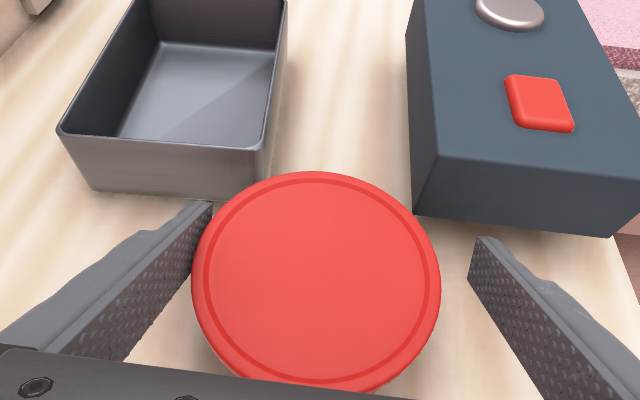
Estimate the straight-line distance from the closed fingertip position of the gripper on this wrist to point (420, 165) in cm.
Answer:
6.1

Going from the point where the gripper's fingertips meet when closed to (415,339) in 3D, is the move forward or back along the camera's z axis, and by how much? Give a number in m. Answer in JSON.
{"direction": "back", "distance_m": 0.048}

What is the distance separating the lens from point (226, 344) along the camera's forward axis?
153mm

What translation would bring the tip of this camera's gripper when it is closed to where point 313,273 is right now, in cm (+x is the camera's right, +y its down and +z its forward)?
(-1.3, 1.0, -3.3)

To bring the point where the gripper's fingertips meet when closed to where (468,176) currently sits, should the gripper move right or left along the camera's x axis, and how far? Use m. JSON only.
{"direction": "right", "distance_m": 0.061}

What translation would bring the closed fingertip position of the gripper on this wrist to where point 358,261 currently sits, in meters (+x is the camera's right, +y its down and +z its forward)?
(0.006, 0.006, -0.028)

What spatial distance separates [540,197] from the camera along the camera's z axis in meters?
0.208

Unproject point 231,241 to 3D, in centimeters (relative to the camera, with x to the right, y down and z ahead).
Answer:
(-3.8, 1.8, 18.1)

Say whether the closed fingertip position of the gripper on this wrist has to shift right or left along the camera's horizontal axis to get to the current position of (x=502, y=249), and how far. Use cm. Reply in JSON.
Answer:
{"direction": "right", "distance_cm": 7.1}

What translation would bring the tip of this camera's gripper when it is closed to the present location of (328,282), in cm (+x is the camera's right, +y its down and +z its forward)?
(-0.7, 1.4, -3.5)

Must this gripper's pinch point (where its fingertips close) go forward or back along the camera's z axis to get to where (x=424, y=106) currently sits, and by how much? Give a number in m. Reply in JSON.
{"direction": "forward", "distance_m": 0.025}

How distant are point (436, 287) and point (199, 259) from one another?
9.9 cm

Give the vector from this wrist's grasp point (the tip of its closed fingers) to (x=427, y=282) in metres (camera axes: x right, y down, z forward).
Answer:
(0.034, 0.014, -0.033)

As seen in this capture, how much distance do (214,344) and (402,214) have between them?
0.098 meters

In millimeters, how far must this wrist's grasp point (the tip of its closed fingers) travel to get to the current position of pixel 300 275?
40

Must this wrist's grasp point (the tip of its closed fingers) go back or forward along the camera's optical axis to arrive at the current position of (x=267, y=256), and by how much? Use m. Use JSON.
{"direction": "back", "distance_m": 0.029}

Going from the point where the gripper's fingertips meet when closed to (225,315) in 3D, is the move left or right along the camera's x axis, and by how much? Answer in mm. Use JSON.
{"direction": "left", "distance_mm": 47}

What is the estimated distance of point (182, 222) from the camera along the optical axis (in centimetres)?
17.3

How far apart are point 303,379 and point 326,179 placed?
0.303 feet

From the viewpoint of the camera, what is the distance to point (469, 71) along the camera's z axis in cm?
23.1
